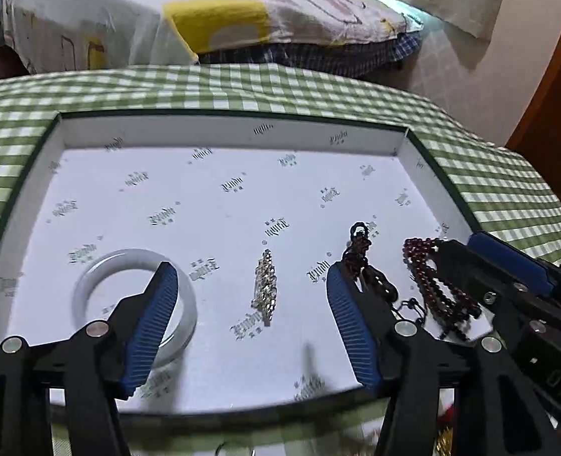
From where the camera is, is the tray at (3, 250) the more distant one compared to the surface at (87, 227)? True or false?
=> false
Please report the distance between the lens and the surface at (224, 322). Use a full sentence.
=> The surface at (224, 322) is at a depth of 6.3 inches.
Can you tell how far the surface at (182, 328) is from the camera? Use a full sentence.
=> Judging by eye, the surface at (182, 328) is 5.8 inches from the camera.
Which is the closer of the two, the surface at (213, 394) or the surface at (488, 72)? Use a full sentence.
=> Depth-wise, of the surface at (213, 394) and the surface at (488, 72), the nearer is the surface at (213, 394).
